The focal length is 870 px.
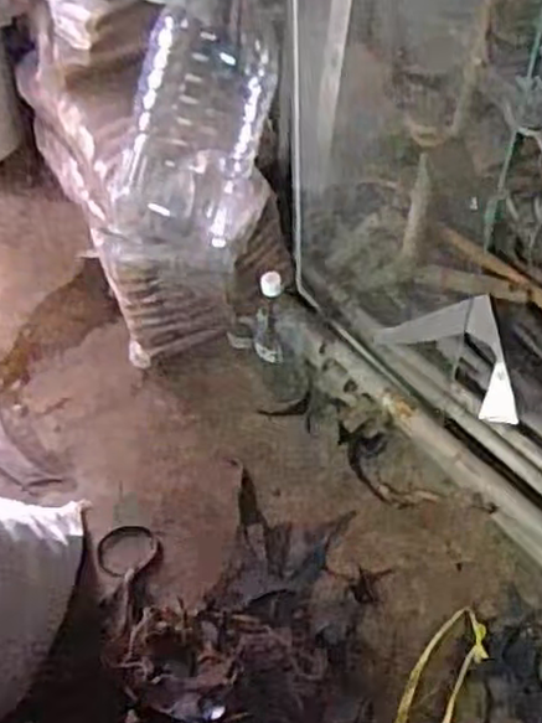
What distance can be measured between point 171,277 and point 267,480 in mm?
369

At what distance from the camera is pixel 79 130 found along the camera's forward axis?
1.661m

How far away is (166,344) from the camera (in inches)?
62.52

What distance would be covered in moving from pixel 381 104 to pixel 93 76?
0.494 metres

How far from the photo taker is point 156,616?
135.2cm

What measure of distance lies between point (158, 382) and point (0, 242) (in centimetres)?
46.2

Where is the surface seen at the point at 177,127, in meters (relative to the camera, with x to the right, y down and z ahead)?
(-0.134, -0.348, 1.407)

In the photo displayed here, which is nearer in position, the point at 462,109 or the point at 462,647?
the point at 462,647

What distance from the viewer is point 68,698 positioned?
130.3 centimetres

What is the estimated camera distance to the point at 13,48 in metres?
1.850

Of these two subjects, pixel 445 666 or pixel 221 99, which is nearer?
pixel 445 666

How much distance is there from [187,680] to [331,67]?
939 mm

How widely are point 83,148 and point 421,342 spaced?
699mm

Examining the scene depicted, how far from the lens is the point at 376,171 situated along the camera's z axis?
1.534 metres

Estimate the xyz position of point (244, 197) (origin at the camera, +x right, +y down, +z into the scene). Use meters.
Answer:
(-0.036, -0.258, 1.471)

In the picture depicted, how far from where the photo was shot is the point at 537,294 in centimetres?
143.3

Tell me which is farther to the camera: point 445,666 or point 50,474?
point 50,474

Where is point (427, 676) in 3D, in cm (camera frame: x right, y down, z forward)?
(23.4, 47.6, 125.1)

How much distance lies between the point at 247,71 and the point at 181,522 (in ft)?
2.363

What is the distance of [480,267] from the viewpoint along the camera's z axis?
1441mm

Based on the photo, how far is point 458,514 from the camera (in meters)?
1.375
